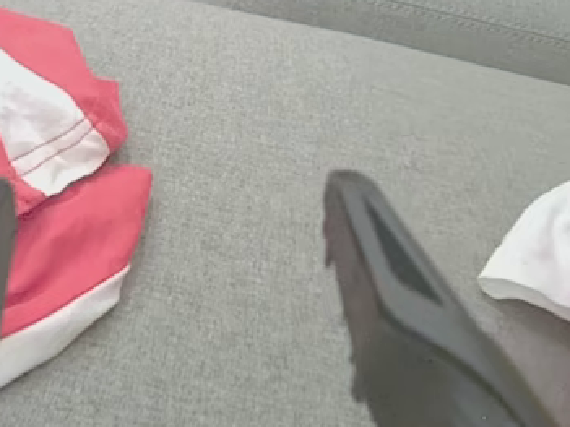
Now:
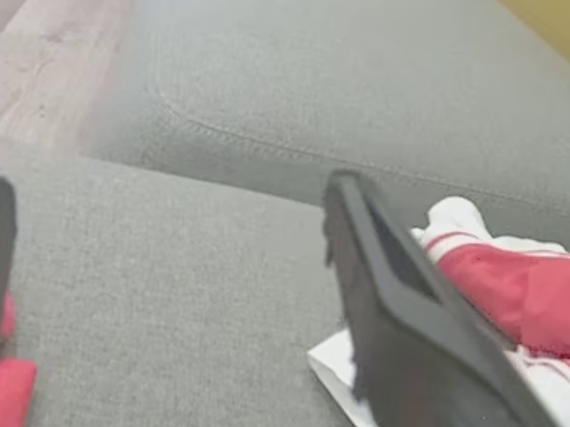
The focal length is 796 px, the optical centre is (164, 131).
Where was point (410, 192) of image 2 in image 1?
[515, 45]
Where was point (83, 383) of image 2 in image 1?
[197, 193]
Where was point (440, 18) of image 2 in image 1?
out of view
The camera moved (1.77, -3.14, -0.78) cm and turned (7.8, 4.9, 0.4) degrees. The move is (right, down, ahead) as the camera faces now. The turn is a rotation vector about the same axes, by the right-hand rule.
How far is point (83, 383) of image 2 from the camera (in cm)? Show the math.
Match in image 1: (197, 193)
Lens distortion: small
Corrected for the turn = (197, 193) rotated by (-7.8, -4.9, -0.4) degrees = (130, 304)
Shift in y = 304 - 383 = -79 px
Pixels from centre = 304 - 131 = 173 px
Depth = (focal length * move down - pixels from centre * move ahead) / shift = (796 * (-3.14) - 173 * (-0.78)) / (-79) = (-2499.44 - (-134.94)) / (-79) = -2364.5 / (-79) = 29.9 cm
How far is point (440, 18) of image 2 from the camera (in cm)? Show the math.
Match in image 1: out of view, so can't triangulate
Depth ≈ 95.4 cm
